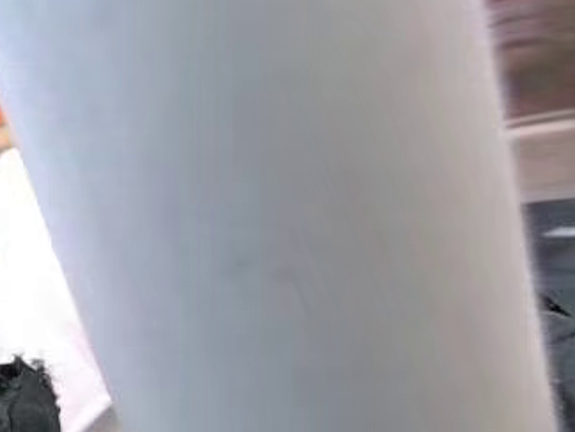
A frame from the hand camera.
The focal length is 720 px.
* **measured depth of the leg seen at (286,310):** 5.5 cm
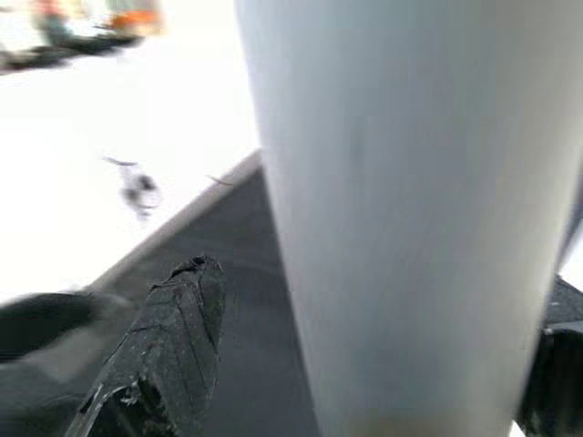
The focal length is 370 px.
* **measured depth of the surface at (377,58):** 4.3 cm
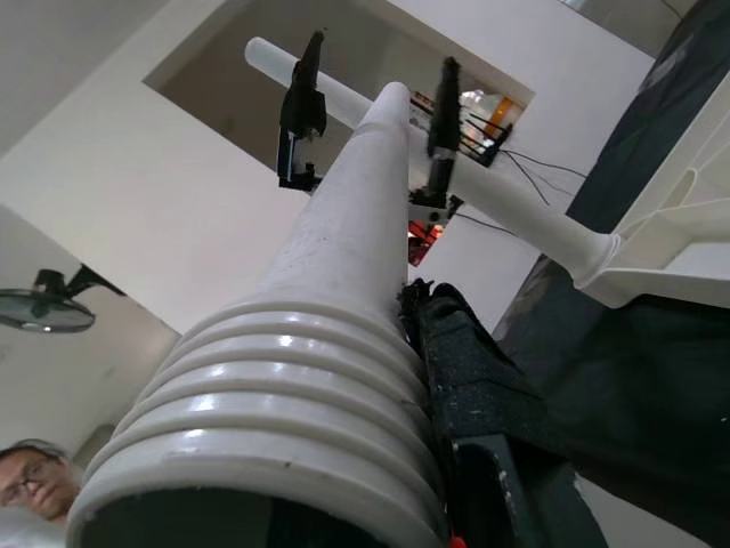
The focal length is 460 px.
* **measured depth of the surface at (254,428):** 6.5 cm
